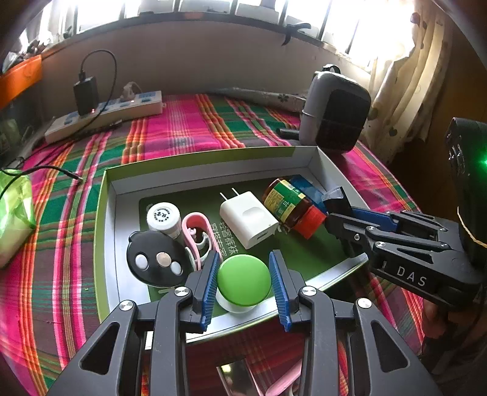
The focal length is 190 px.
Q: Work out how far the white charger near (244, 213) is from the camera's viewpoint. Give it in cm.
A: 14.9cm
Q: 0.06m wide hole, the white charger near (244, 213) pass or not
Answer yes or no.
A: Yes
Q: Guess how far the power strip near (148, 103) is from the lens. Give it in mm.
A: 260mm
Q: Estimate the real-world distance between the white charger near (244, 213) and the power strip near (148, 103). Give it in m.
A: 0.272m
